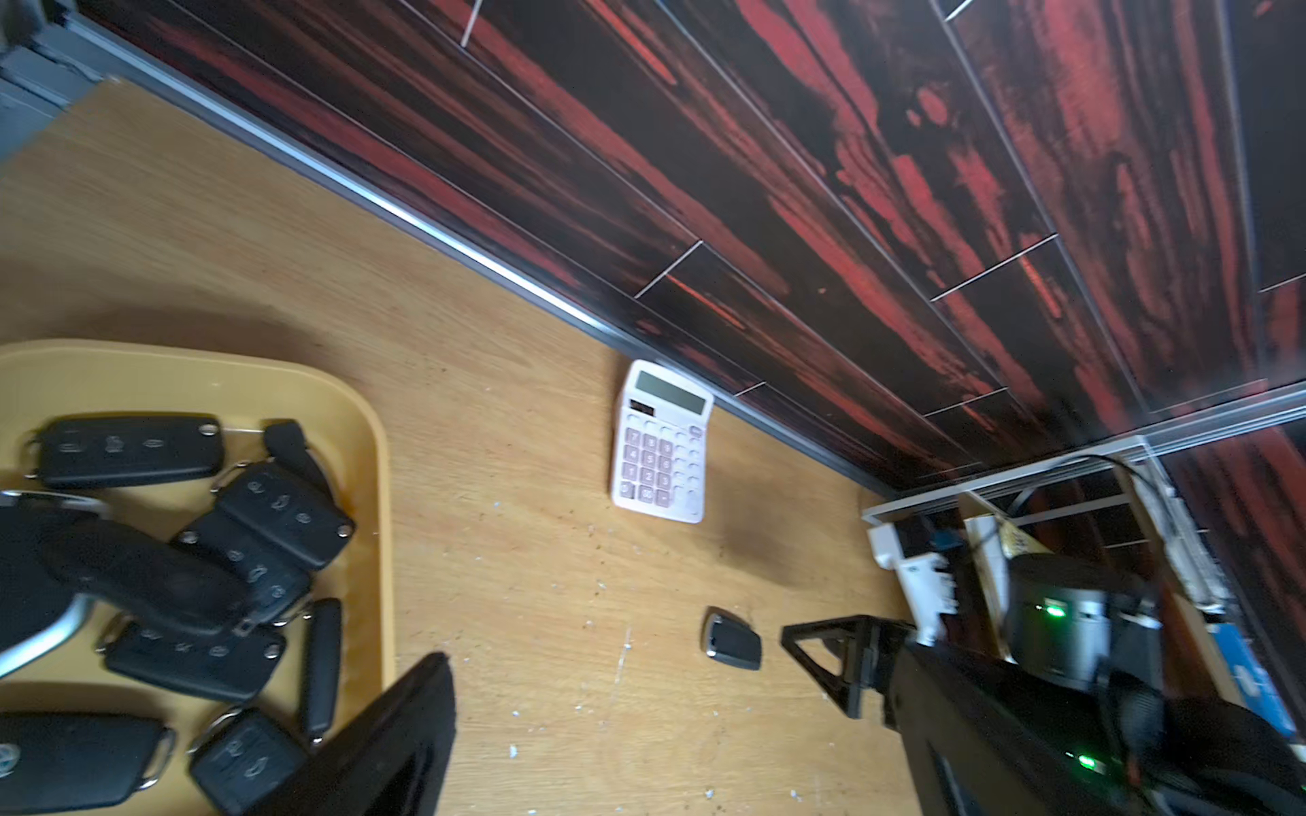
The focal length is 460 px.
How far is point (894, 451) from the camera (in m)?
0.790
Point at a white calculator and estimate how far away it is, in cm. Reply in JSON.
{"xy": [664, 406], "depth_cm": 51.1}
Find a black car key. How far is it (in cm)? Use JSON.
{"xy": [174, 446], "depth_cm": 25.5}
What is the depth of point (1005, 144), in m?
0.353
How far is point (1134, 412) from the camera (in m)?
0.665
